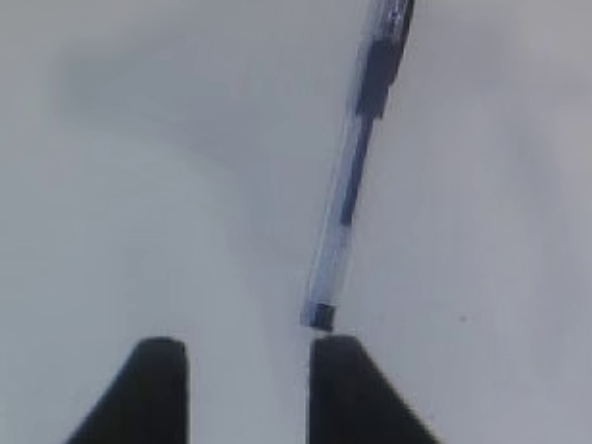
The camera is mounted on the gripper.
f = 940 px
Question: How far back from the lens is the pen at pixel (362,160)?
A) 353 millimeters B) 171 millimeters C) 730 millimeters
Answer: A

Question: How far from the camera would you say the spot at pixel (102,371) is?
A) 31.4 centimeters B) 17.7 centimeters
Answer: A

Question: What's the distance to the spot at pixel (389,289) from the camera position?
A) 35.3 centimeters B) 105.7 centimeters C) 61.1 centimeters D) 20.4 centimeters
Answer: A

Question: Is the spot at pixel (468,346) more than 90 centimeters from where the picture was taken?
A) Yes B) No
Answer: B

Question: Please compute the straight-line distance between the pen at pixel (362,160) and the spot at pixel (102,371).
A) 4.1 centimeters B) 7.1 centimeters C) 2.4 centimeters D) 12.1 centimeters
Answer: D

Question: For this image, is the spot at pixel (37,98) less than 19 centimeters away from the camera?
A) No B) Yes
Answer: A

